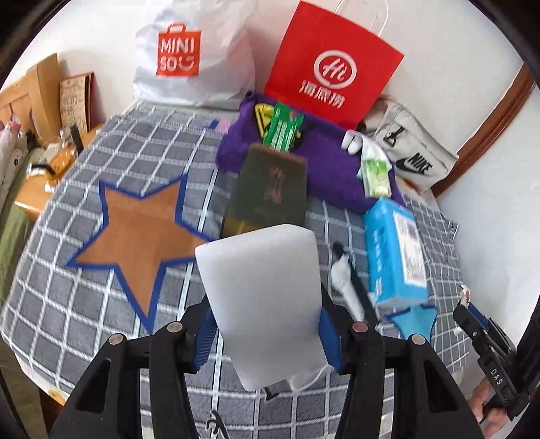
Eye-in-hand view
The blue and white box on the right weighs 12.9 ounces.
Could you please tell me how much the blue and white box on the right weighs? The blue and white box weighs 12.9 ounces.
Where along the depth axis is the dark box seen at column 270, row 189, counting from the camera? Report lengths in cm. 21.1
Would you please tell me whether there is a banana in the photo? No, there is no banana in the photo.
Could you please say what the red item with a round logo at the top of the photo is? A shopping bag
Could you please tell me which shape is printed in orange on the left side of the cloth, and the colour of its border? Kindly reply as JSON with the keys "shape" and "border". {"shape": "star", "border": "blue"}
